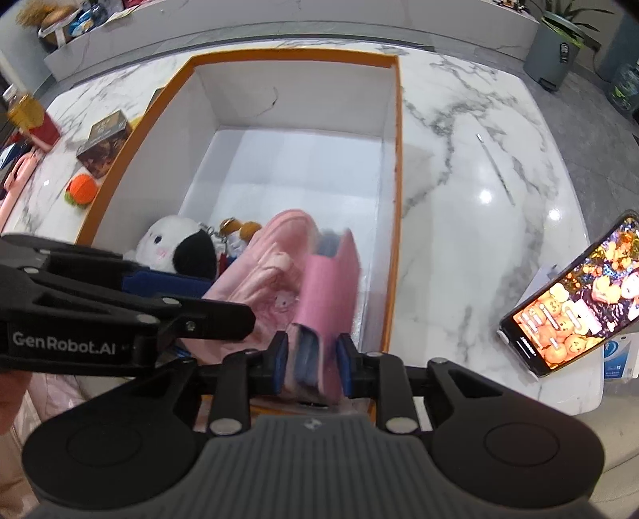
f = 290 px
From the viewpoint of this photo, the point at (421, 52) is 41.6cm away.
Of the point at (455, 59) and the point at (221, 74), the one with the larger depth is the point at (455, 59).
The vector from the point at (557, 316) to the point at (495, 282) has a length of 8.7cm.
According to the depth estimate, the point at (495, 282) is 26.8cm from the camera.
